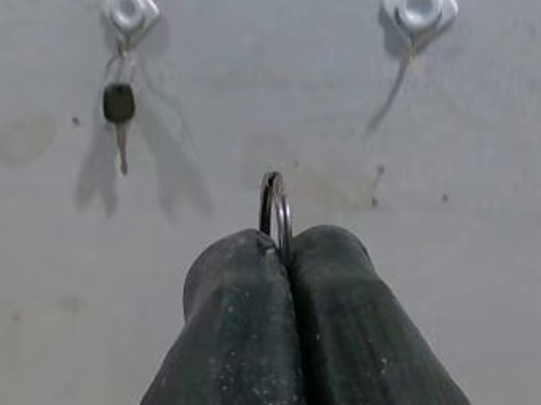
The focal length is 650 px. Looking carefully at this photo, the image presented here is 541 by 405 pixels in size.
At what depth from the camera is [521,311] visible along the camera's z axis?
0.505 m

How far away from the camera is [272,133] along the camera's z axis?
53.7 cm

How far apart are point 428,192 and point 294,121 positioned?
119 mm

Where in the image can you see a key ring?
[275,211]

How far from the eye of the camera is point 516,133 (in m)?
0.481

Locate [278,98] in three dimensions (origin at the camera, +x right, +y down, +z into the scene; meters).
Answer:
(0.006, -0.084, 0.530)

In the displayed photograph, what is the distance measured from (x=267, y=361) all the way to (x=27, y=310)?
2.156 feet

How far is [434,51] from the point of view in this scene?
487mm

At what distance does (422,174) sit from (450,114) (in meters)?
0.050

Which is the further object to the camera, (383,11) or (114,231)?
(114,231)

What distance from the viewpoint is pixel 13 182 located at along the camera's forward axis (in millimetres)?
630

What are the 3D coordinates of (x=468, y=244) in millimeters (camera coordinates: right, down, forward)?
(151, 33, 507)

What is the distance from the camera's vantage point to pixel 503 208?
19.44 inches

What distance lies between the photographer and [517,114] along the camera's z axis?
0.478 metres

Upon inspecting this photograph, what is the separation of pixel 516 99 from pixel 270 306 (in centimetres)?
45.0

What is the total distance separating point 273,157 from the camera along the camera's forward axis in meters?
0.540

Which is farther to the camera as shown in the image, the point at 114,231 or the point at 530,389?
the point at 114,231

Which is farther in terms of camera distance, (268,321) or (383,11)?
(383,11)
